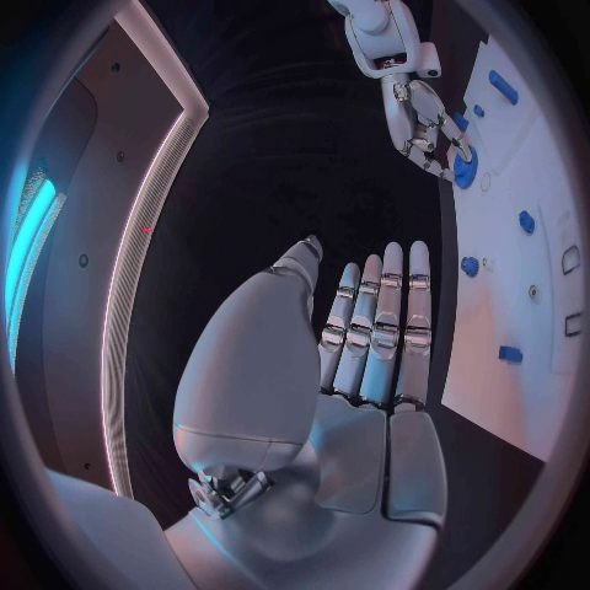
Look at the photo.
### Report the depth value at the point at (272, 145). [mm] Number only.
829

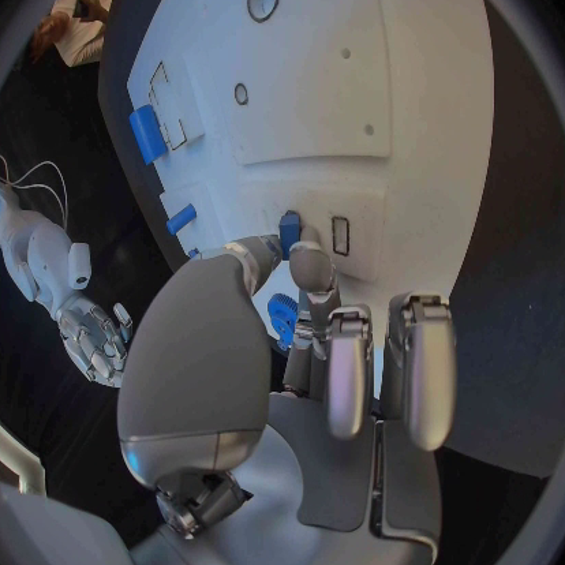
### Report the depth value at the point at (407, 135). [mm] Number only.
64

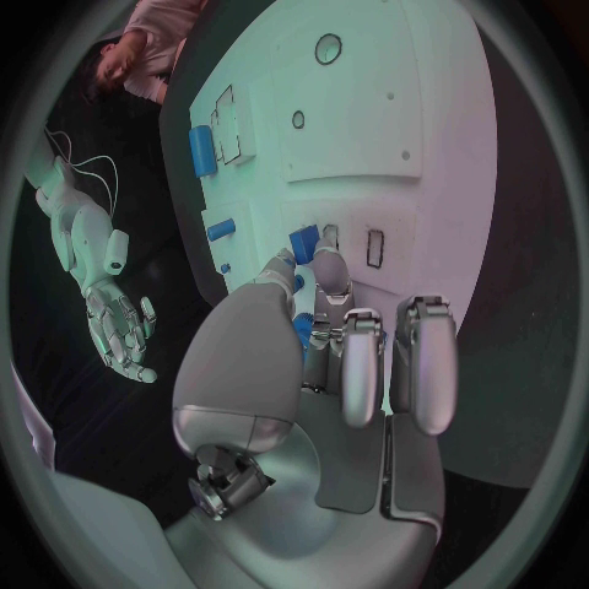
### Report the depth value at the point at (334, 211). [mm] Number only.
121

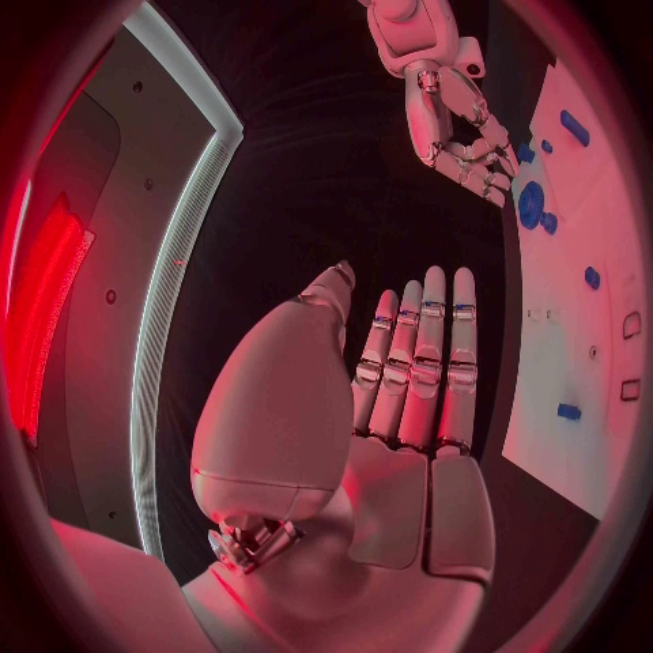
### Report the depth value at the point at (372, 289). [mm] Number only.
666

